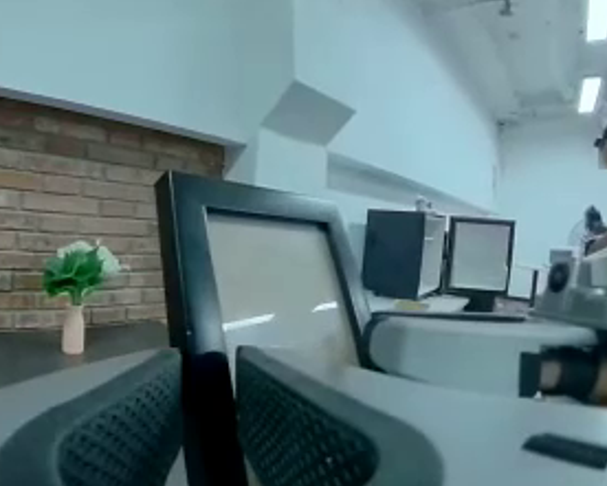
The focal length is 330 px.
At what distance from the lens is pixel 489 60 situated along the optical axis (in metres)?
3.33

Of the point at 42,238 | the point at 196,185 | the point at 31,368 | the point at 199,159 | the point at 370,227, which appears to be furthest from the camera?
the point at 370,227

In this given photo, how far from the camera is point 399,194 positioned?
7.832 feet

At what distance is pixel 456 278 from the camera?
2.09m

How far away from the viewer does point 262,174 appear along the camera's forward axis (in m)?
1.15

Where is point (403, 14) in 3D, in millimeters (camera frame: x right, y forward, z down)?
(839, 2190, -1662)

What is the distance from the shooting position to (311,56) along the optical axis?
106.1cm

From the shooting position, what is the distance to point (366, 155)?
1.76 meters

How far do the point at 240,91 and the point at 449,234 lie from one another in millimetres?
1565

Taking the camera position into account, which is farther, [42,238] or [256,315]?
[42,238]

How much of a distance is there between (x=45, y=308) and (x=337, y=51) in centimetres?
137.1

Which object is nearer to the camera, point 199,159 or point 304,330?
point 304,330

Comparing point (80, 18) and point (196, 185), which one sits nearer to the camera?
point (196, 185)

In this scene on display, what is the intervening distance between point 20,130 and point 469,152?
3956 millimetres

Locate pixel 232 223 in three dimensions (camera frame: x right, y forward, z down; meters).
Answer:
(-0.028, 0.130, -0.008)

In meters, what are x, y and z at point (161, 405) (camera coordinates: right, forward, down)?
(-0.042, 0.094, 0.053)

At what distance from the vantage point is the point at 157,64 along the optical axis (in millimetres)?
836

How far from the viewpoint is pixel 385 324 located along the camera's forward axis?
0.504ft

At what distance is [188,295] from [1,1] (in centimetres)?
97.5

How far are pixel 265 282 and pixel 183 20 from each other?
110.8cm

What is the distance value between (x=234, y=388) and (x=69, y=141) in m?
0.99

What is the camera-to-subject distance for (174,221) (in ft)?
0.37

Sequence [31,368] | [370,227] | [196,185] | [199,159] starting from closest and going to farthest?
1. [196,185]
2. [31,368]
3. [199,159]
4. [370,227]
